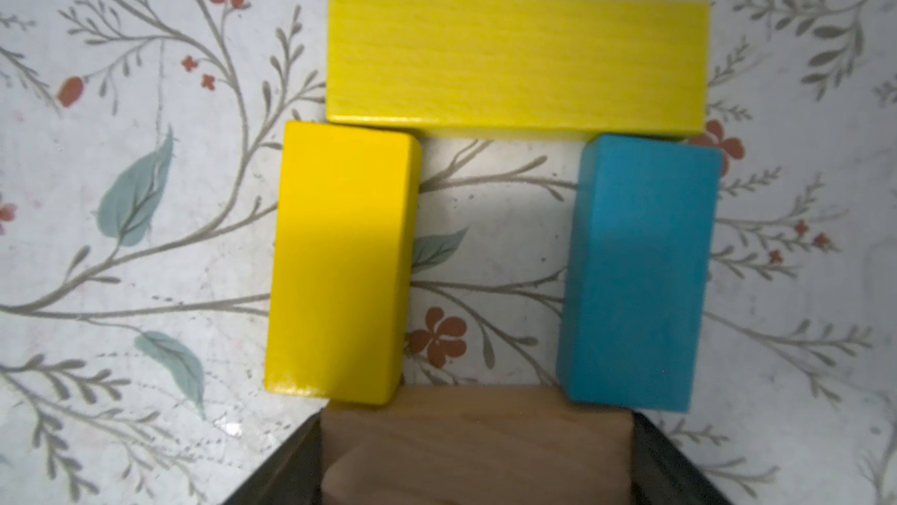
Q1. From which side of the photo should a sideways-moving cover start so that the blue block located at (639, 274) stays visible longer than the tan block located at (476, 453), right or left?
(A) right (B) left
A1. B

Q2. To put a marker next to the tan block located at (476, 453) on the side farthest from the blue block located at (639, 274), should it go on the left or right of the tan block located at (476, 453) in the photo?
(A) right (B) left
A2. B

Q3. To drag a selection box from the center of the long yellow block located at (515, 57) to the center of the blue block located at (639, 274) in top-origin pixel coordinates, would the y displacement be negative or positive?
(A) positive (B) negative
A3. A

